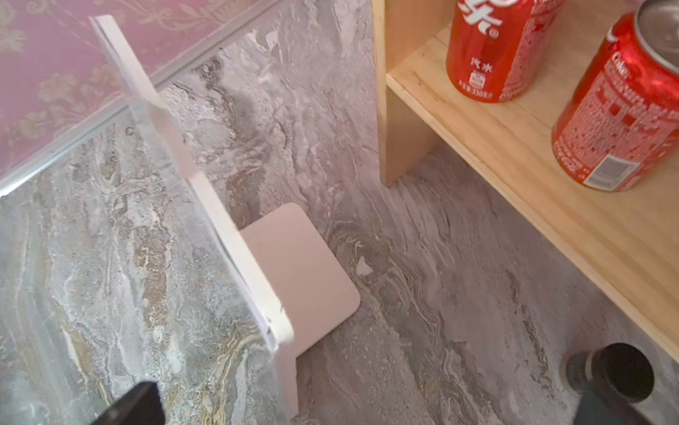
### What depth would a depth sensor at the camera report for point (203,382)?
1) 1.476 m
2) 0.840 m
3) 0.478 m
3)

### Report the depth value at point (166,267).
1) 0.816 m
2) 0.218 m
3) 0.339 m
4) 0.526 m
4)

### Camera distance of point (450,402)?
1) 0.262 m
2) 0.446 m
2)

